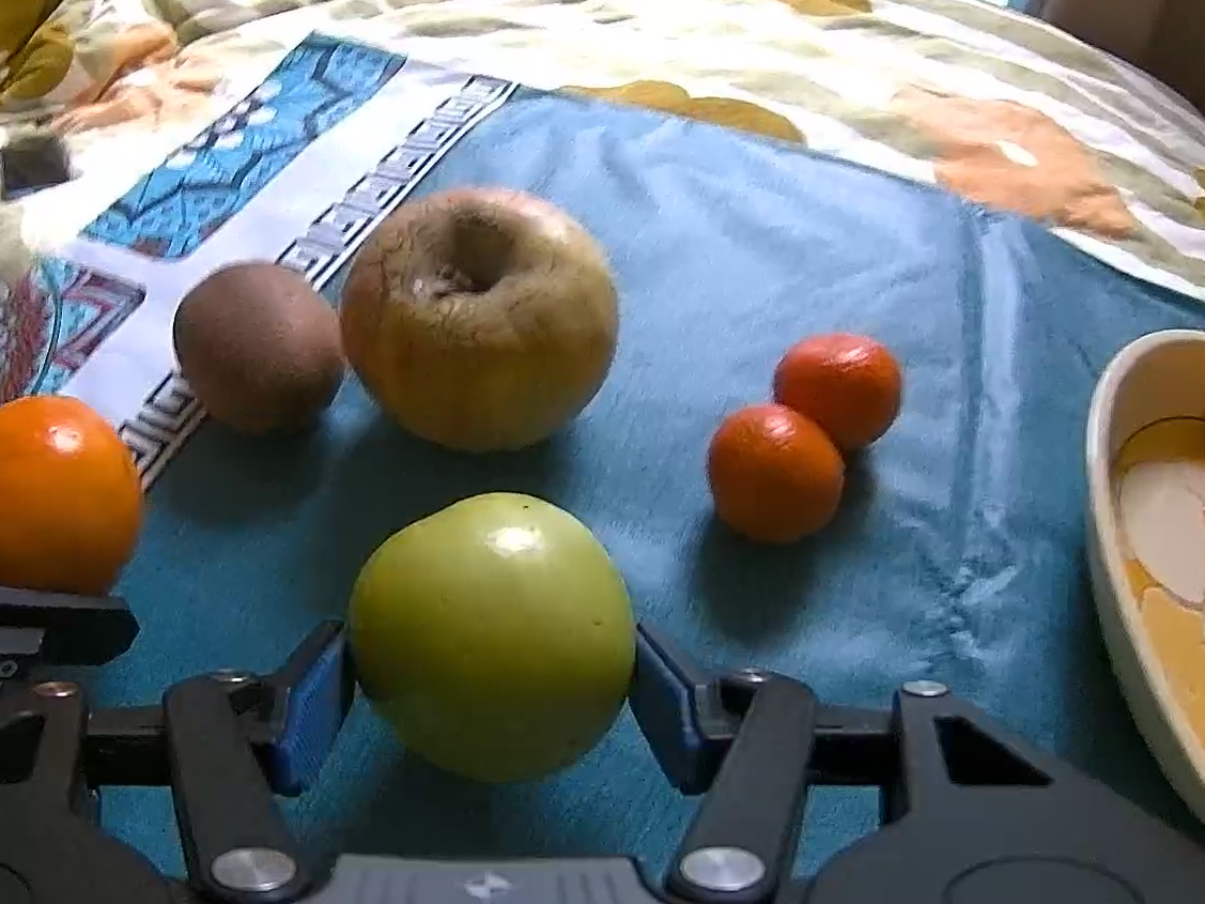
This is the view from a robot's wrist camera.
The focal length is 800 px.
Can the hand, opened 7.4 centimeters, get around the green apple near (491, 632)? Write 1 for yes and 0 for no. 1
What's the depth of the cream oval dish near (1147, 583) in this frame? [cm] 17.9 centimeters
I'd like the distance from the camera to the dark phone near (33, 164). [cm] 74.1 centimeters
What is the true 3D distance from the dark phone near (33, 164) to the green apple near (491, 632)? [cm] 87.1 centimeters
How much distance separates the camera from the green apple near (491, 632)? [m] 0.116 meters
